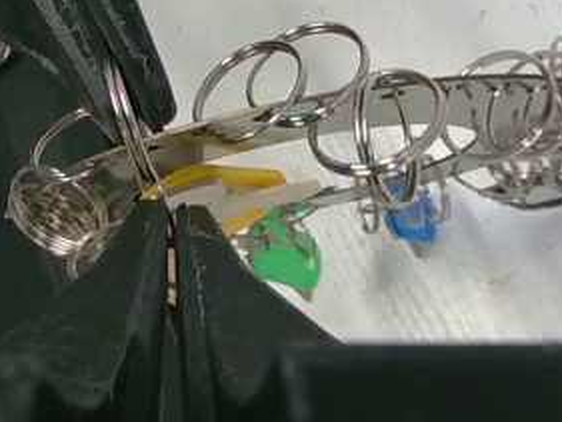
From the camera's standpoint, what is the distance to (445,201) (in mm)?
337

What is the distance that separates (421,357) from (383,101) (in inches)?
4.92

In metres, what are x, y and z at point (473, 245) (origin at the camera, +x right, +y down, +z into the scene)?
(0.076, 0.013, 0.332)

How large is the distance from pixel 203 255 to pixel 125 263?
11 mm

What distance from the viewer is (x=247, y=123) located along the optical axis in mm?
154

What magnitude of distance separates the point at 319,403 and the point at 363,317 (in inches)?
12.56

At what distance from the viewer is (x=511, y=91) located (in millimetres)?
173

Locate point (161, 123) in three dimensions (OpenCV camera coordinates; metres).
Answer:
(-0.021, -0.016, 0.138)

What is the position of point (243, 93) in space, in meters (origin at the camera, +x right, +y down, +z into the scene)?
(-0.019, -0.058, 0.387)

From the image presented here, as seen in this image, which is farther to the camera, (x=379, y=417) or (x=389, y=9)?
(x=389, y=9)

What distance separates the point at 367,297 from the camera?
351 millimetres

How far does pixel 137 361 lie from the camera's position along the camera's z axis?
0.277 feet

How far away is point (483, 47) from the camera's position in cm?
33.5

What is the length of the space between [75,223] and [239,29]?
0.25 m

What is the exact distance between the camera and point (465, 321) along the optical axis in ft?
1.08

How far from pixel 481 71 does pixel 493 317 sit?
0.328ft

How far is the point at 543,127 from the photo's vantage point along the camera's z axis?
7.05 inches

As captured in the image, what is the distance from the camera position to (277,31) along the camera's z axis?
0.38m

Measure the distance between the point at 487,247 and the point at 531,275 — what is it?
1.9 cm

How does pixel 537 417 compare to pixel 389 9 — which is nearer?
pixel 537 417

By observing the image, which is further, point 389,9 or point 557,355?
point 389,9
